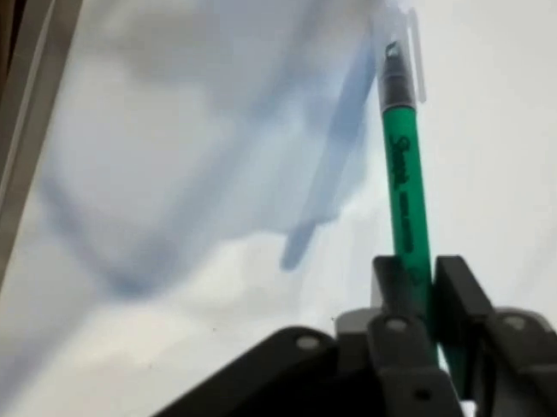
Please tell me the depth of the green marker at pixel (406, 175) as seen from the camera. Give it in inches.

7.1 in.

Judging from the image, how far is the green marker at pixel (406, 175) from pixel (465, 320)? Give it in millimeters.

Roughly 55 mm.

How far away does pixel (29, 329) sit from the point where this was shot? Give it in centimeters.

Pixel (29, 329) sits about 19.6 cm away.

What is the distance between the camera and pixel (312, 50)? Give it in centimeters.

It's about 22.2 cm away.

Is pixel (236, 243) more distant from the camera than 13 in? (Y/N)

N

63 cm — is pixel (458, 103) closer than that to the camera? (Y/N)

Y

